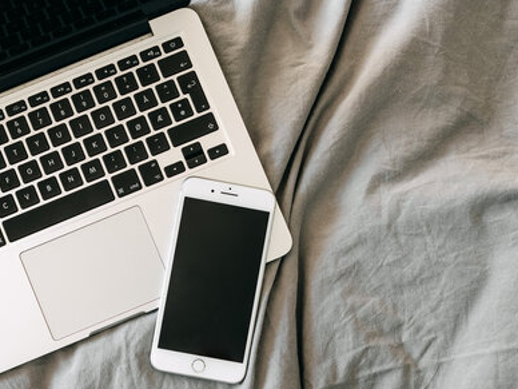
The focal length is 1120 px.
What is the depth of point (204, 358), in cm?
90.6
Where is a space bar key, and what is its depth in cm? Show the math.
Position in the image: (58, 210)
Opposite edges: (6, 231), (111, 189)
Apparent size = √((111 − 6)² + (231 − 189)²) = 113 px
True size ≈ 9.1 cm
Distance = focal length × true size ÷ apparent size = 1120 × 9.1 ÷ 113 = 90.2 cm
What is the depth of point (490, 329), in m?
0.881
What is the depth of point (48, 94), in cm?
90.9
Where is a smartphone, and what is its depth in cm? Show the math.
Position in the image: (212, 280)
Opposite edges: (196, 376), (228, 183)
Apparent size = √((228 − 196)² + (376 − 183)²) = 196 px
True size ≈ 15.8 cm
Distance = focal length × true size ÷ apparent size = 1120 × 15.8 ÷ 196 = 90.3 cm
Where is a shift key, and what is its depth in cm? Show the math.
Position in the image: (192, 130)
Opposite edges: (171, 138), (214, 120)
Apparent size = √((214 − 171)² + (138 − 120)²) = 47 px
True size ≈ 3.7 cm
Distance = focal length × true size ÷ apparent size = 1120 × 3.7 ÷ 47 = 88.2 cm
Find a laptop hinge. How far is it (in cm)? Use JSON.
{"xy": [14, 75], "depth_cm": 90.6}
